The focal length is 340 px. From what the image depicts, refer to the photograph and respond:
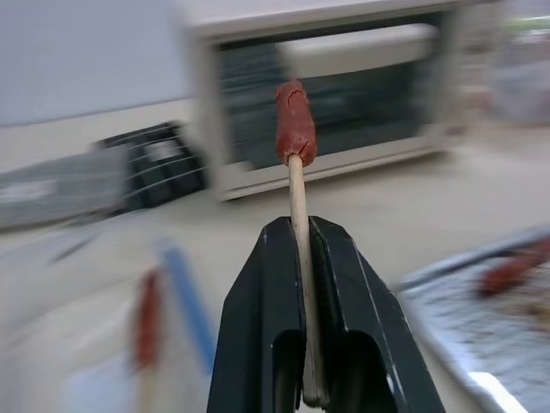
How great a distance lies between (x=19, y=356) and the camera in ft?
0.786

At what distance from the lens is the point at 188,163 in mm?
430

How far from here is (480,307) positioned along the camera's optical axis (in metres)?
0.245

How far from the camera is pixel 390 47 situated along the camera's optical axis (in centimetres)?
26.2

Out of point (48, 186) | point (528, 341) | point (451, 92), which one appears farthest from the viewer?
point (48, 186)

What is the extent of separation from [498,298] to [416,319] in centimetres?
6.8

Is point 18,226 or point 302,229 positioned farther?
point 18,226

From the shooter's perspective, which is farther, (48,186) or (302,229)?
(48,186)

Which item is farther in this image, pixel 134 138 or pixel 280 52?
pixel 134 138

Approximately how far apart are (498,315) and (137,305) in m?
0.281

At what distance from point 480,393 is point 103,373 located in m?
0.248

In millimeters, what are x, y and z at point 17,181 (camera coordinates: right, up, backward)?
(-338, 34, -445)

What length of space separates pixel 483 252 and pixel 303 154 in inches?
9.98

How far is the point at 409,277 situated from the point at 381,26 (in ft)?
0.703

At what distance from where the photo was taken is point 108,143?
52.0 centimetres

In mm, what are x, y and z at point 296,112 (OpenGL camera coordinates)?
(11, 40, -143)

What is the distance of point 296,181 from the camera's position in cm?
11.1

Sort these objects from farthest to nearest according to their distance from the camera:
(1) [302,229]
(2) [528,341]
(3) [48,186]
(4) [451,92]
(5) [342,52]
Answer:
(3) [48,186] → (4) [451,92] → (5) [342,52] → (2) [528,341] → (1) [302,229]

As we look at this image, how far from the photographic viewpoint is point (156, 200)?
39.5 centimetres

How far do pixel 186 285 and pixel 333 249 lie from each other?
0.237m

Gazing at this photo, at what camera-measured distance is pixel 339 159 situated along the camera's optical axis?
0.364m

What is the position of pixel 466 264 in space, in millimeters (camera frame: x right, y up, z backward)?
(168, -50, -285)

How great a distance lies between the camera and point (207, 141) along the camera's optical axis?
328 mm
